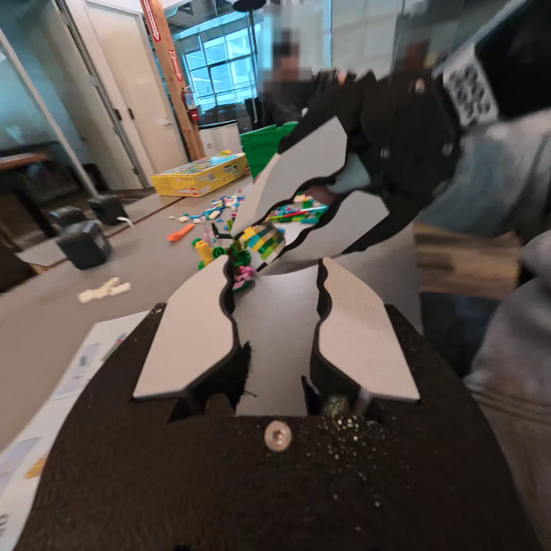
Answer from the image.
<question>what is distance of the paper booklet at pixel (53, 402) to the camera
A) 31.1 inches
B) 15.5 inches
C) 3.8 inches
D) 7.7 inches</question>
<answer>D</answer>
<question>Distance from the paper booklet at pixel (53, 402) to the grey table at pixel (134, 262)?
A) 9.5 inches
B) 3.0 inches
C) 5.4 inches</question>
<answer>A</answer>
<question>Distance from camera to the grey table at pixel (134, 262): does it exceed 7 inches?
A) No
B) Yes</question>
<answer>B</answer>
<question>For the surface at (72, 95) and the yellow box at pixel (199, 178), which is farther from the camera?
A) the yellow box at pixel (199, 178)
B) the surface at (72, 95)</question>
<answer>B</answer>
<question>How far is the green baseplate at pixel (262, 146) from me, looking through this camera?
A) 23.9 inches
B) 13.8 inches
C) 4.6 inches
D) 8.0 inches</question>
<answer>A</answer>
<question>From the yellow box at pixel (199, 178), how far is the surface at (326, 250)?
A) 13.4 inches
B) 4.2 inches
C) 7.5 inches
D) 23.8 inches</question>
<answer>D</answer>
